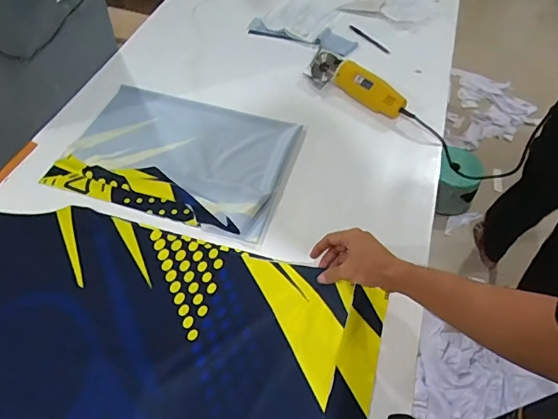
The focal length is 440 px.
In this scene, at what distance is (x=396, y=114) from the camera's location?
3.027ft

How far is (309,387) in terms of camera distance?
1.955 feet

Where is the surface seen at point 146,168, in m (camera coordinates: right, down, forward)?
(-0.247, -0.076, 0.823)

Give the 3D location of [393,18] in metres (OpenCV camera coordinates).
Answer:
(0.304, -0.507, 1.168)

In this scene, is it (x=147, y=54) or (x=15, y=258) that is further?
(x=147, y=54)

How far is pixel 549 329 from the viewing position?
0.434 meters

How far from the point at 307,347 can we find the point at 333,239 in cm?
16.0

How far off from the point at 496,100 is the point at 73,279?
85.00 inches

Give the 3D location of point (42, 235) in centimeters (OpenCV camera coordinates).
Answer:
(-38.8, 4.2, 72.0)

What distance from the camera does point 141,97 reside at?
972mm

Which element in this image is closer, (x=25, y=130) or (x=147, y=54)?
(x=25, y=130)

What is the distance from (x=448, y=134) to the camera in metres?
2.027

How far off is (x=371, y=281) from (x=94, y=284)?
16.18 inches

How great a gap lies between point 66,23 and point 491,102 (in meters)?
1.980

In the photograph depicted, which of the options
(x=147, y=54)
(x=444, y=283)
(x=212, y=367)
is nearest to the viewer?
(x=444, y=283)

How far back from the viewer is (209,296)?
67.6 cm

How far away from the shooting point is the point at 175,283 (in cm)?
69.0

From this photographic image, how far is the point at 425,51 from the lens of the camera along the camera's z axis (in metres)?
1.160

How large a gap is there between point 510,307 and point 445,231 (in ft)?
4.411

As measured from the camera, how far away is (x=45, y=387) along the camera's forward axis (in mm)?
566

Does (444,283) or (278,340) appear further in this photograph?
(278,340)

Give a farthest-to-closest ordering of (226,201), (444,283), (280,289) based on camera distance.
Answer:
(226,201) > (280,289) > (444,283)

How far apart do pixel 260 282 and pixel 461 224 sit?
4.203ft
